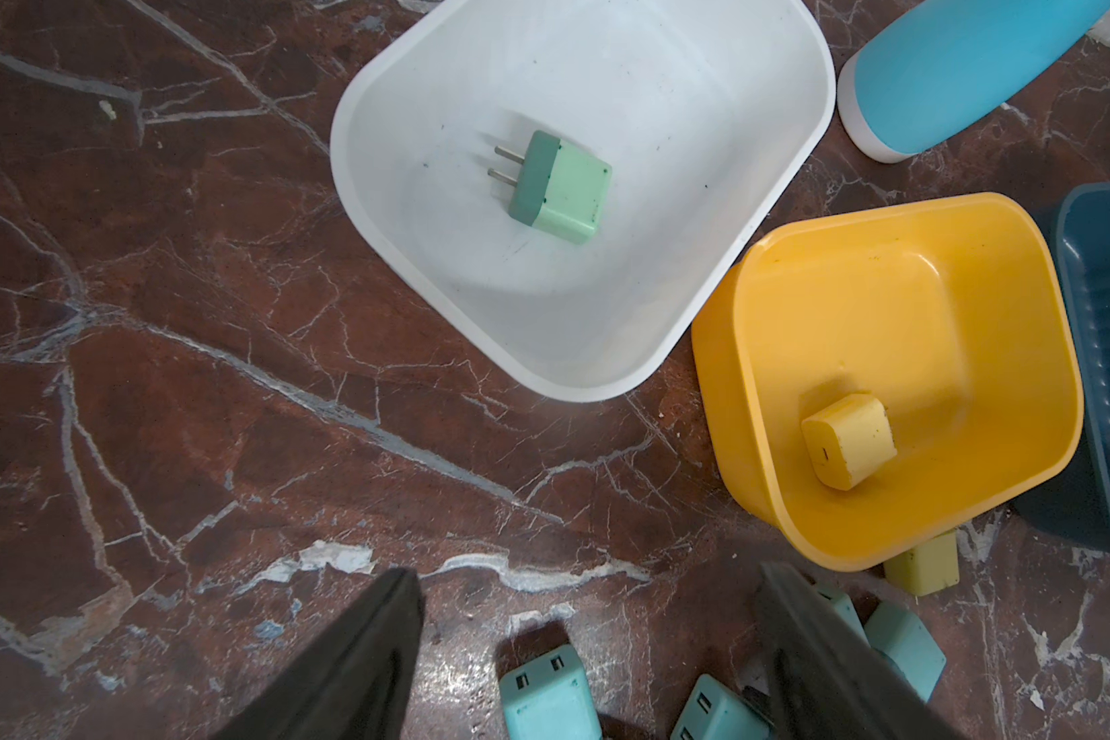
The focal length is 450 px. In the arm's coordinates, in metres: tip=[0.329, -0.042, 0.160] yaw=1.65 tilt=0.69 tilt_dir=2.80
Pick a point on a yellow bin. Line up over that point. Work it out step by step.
Yellow bin: at (905, 304)
Where the gripper would land: (497, 481)
Gap right in the image ~ 0.291 m
Gap up in the image ~ 0.102 m
Image right, in the arm's axes = (cos(yaw), sin(yaw)) = (cos(1.65), sin(1.65)) = (-0.079, 0.997)
Image up, in the arm's axes = (-sin(yaw), cos(yaw)) = (-0.997, -0.079)
Move = gap right * image right + gap up * image up = 0.291 * (-0.079, 0.997) + 0.102 * (-0.997, -0.079) = (-0.125, 0.282) m
New position = tip + move = (0.329, -0.042) + (-0.125, 0.282) = (0.204, 0.240) m
Distance to move = sqrt((-0.125)**2 + 0.282**2) = 0.308 m
Lined up before the move (within 0.02 m)? 0.308 >= 0.02, so no
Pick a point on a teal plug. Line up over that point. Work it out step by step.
Teal plug: at (564, 177)
Where the gripper would land: (497, 481)
Gap right in the image ~ 0.027 m
Gap up in the image ~ 0.144 m
Image right, in the arm's axes = (cos(yaw), sin(yaw)) = (cos(1.65), sin(1.65)) = (-0.079, 0.997)
Image up, in the arm's axes = (-sin(yaw), cos(yaw)) = (-0.997, -0.079)
Move = gap right * image right + gap up * image up = 0.027 * (-0.079, 0.997) + 0.144 * (-0.997, -0.079) = (-0.146, 0.016) m
New position = tip + move = (0.329, -0.042) + (-0.146, 0.016) = (0.183, -0.026) m
Distance to move = sqrt((-0.146)**2 + 0.016**2) = 0.147 m
Lined up before the move (within 0.02 m)? 0.147 >= 0.02, so no
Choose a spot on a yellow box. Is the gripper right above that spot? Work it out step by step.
Yellow box: at (923, 570)
Where the gripper would land: (497, 481)
Gap right in the image ~ 0.260 m
Gap up in the image ~ -0.062 m
Image right, in the arm's axes = (cos(yaw), sin(yaw)) = (cos(1.65), sin(1.65)) = (-0.079, 0.997)
Image up, in the arm's axes = (-sin(yaw), cos(yaw)) = (-0.997, -0.079)
Move = gap right * image right + gap up * image up = 0.260 * (-0.079, 0.997) + (-0.062) * (-0.997, -0.079) = (0.041, 0.264) m
New position = tip + move = (0.329, -0.042) + (0.041, 0.264) = (0.370, 0.222) m
Distance to move = sqrt(0.041**2 + 0.264**2) = 0.267 m
Lined up (within 0.02 m)? 0.267 >= 0.02, so no
